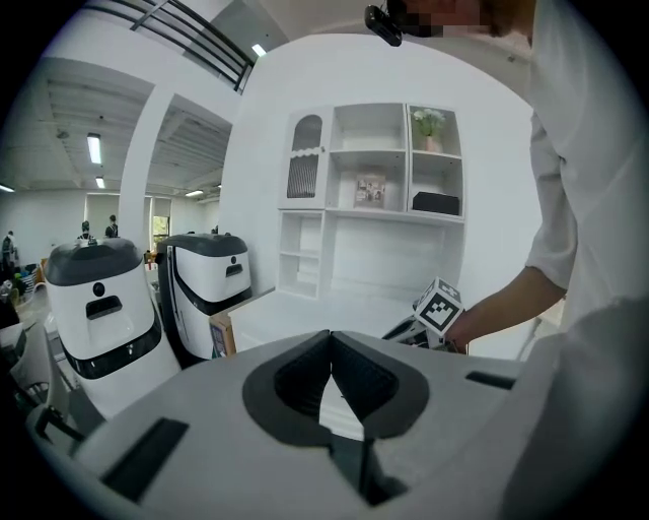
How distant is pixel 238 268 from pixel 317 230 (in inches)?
24.71

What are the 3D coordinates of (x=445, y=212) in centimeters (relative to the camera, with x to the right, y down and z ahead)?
(55.8, -20.5, 58.7)

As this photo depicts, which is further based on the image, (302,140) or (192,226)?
(192,226)

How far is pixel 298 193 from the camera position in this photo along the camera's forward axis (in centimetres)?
78.6

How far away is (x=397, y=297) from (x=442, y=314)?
745mm

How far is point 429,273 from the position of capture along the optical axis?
2.697 feet

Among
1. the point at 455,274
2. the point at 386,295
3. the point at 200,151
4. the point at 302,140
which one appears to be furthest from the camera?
the point at 200,151

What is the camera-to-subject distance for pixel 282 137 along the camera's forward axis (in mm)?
1025

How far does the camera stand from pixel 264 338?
0.542 meters

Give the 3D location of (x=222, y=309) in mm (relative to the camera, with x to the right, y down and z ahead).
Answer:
(-673, 343, 861)

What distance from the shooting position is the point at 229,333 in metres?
0.611

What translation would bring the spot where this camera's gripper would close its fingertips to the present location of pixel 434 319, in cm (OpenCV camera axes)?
(18.1, 5.5, 11.1)

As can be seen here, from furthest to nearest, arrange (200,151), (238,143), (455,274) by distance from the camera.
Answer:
(200,151), (238,143), (455,274)

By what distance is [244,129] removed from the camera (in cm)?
116.3

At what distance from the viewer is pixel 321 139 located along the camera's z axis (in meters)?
0.704

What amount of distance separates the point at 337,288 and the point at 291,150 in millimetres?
916

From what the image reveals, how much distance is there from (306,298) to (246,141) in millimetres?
1521

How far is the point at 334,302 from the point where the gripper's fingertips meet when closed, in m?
0.752

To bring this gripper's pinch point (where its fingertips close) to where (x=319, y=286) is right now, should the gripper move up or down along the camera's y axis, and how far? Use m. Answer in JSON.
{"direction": "down", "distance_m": 0.112}

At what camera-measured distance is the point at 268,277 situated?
1.197 m

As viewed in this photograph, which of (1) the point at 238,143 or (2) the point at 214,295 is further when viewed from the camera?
(1) the point at 238,143

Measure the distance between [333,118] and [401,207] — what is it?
62.3 centimetres

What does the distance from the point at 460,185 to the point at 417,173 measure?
0.302 metres

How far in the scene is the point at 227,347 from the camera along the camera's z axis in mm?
614

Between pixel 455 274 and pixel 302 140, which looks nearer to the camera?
pixel 455 274

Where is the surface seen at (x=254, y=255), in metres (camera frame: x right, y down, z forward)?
(-0.609, -0.013, 1.232)

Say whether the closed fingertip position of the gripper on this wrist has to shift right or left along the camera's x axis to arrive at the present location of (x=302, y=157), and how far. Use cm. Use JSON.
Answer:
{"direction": "left", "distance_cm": 13.4}
